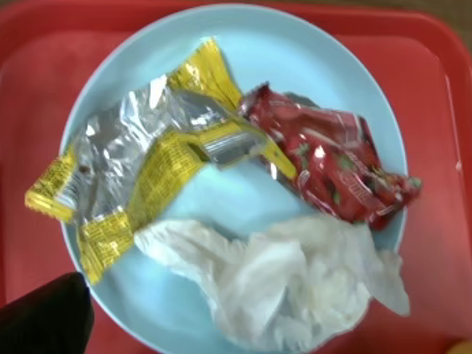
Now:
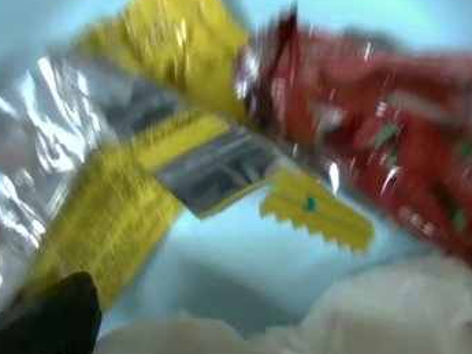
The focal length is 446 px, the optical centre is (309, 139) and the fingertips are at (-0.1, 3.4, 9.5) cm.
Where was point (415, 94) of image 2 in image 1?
[319, 130]
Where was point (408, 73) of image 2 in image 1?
[316, 119]
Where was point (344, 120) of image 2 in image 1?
[283, 139]
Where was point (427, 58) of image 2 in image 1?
[326, 113]
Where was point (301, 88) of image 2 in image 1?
[266, 119]
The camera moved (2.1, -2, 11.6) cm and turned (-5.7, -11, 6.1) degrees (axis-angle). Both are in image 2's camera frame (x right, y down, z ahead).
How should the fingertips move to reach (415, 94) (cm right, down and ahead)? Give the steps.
In image 1: (319, 130)
Lens distortion: small, but the point shifts too little to triangulate reliably
Depth ≈ 11.3 cm
Right of the camera = (x - centre x) × depth / focal length = (415 - 309) × 11.3 / 446 = 2.7 cm
Down from the camera = (y - centre y) × depth / focal length = (94 - 139) × 11.3 / 446 = -1.1 cm
From the fingertips = (right, down, depth) - fingertips = (2.7, -1.1, 11.3) - (-0.1, 3.4, 9.5) = (2.8, -4.5, 1.8) cm
Is that point where the fingertips would close? no
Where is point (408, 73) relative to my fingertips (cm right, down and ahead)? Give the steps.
In image 1: (316, 119)
Lens distortion: small
Corrected for the turn = (316, 119) rotated by (5.7, 11, -6.1) degrees = (399, 68)
Disparity in x = 399 - 408 = -9 px, too small to triangulate
Depth ≈ 11.0 cm
Right of the camera = (x - centre x) × depth / focal length = (408 - 309) × 11.0 / 446 = 2.4 cm
Down from the camera = (y - centre y) × depth / focal length = (73 - 139) × 11.0 / 446 = -1.6 cm
From the fingertips = (right, down, depth) - fingertips = (2.4, -1.6, 11.0) - (-0.1, 3.4, 9.5) = (2.5, -5.0, 1.5) cm
Is that point where the fingertips would close? no
